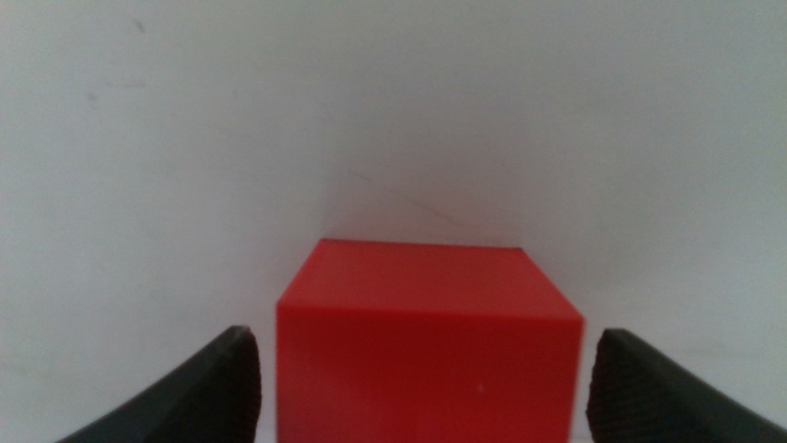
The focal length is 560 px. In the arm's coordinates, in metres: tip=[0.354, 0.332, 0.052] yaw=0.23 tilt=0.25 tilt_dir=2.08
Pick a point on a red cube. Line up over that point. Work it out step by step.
Red cube: at (428, 337)
Going straight down, the gripper lands at: (424, 368)
Offset right in the image ≈ 0.000 m
Offset up in the image ≈ 0.013 m
Image right, in the arm's axes = (cos(yaw), sin(yaw)) = (cos(0.23), sin(0.23)) = (0.974, 0.228)
Image up, in the arm's axes = (-sin(yaw), cos(yaw)) = (-0.228, 0.974)
Move = offset right * image right + offset up * image up = 0.000 * (0.974, 0.228) + 0.013 * (-0.228, 0.974) = (-0.003, 0.013) m
Target = tip + move = (0.354, 0.332) + (-0.003, 0.013) = (0.351, 0.345) m
Distance to move = sqrt((-0.003)^2 + 0.013^2) = 0.013 m
Lined up before the move (within 0.02 m)? 0.013 < 0.02, so yes
